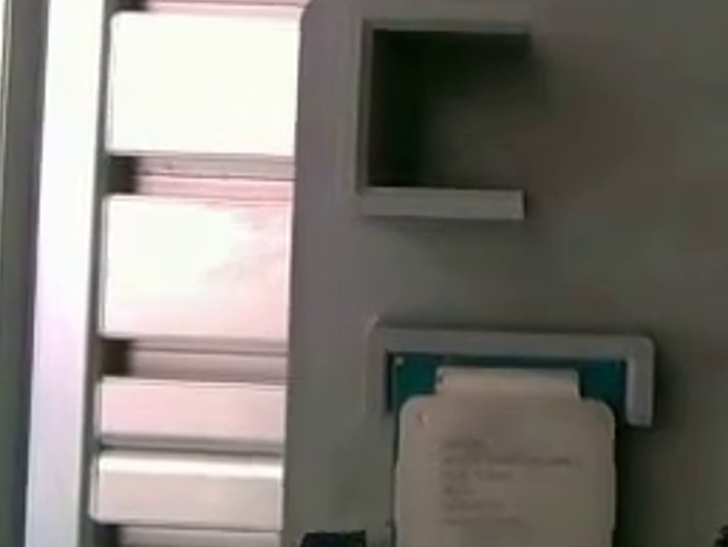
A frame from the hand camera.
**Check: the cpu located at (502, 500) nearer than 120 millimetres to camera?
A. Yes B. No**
B.

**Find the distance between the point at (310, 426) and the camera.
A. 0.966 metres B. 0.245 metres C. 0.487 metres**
B.

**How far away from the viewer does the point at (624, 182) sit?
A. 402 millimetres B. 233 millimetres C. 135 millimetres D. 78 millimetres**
B.

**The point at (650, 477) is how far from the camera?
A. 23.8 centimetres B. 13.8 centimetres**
A.

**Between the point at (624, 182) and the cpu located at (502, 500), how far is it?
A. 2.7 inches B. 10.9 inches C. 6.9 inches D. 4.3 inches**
A.

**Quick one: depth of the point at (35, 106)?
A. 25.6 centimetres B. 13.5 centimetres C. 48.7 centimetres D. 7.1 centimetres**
A.

